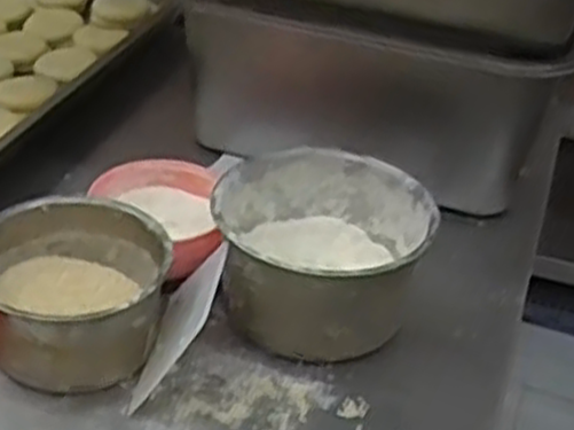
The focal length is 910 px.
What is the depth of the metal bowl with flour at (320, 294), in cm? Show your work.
Edge pixels: (212, 217), (440, 217)
Real span ≈ 16.5 cm
Apparent span = 440 - 212 = 228 px
Depth = focal length × real span / apparent span = 910 × 16.5 / 228 = 65.9 cm
